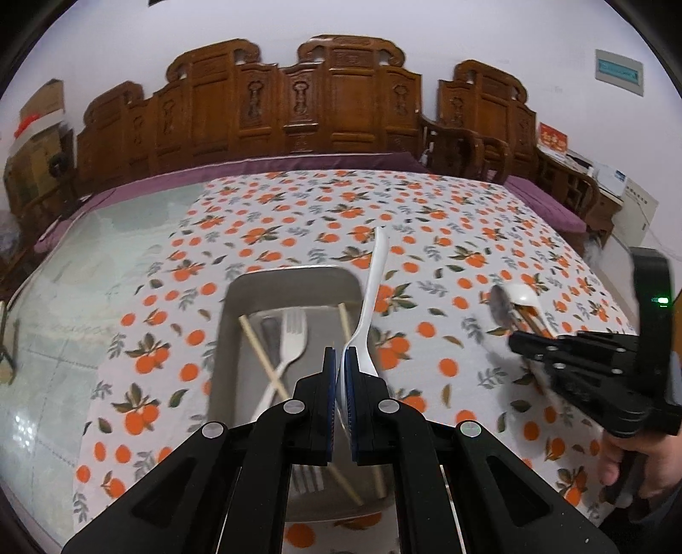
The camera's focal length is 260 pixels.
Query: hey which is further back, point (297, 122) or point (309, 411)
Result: Point (297, 122) is deeper.
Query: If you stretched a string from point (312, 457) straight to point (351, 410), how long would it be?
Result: Somewhere around 24mm.
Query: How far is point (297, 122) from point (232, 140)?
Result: ~327mm
